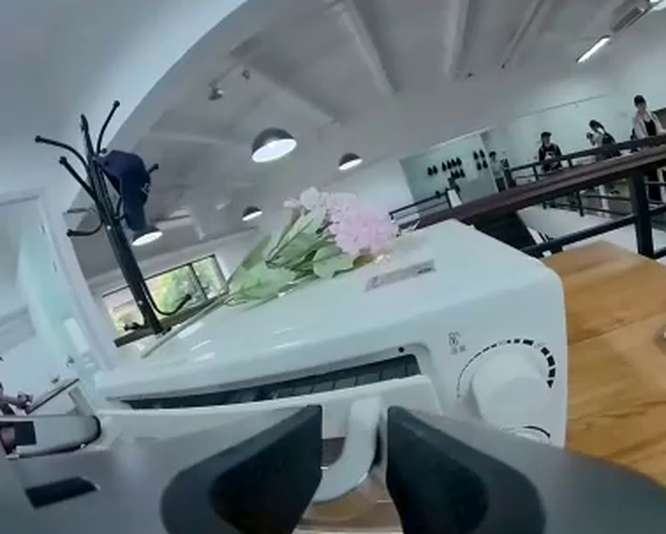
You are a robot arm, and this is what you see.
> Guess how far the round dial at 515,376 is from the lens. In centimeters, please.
9.9 centimeters
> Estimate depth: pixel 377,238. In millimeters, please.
227 millimeters
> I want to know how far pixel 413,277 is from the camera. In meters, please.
0.160 meters
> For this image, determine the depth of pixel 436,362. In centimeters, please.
11.8 centimeters
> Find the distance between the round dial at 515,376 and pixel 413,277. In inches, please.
3.2 inches
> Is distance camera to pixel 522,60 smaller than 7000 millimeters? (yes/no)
Yes
